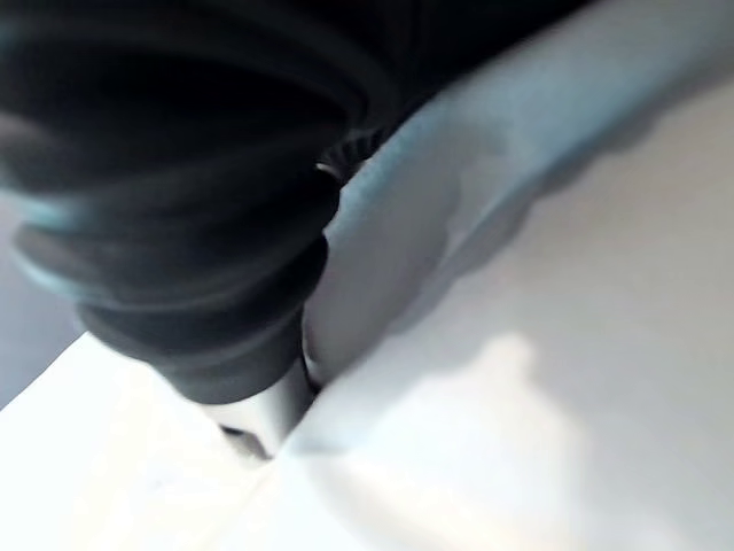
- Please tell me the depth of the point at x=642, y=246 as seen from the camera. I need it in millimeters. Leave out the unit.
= 100
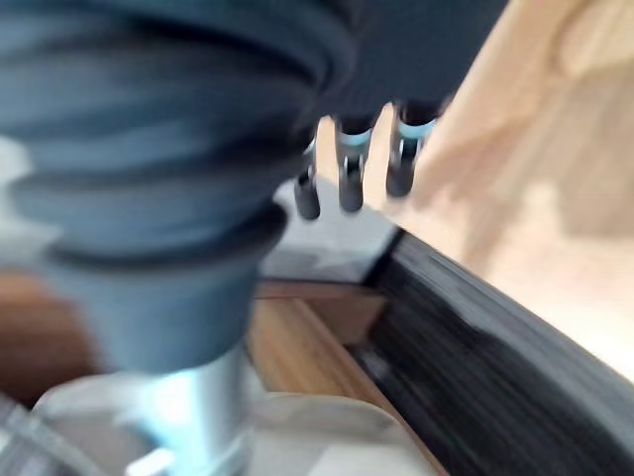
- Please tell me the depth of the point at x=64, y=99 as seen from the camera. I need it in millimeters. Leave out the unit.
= 69
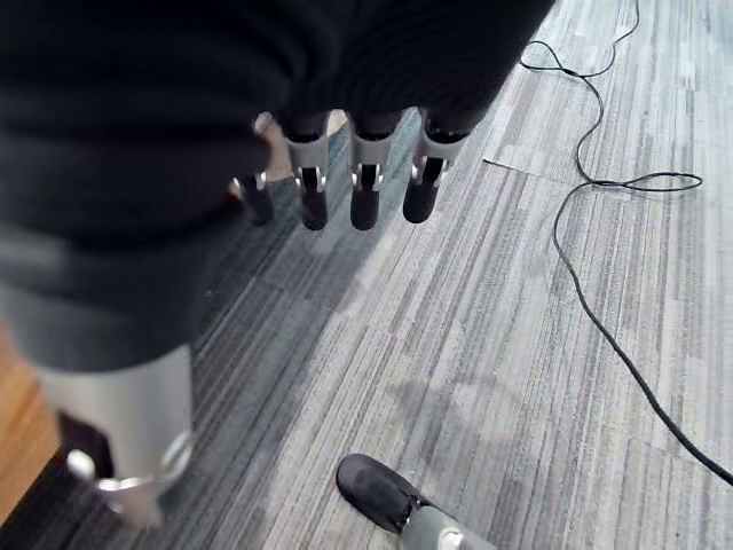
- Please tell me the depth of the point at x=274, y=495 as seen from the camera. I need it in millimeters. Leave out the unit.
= 516
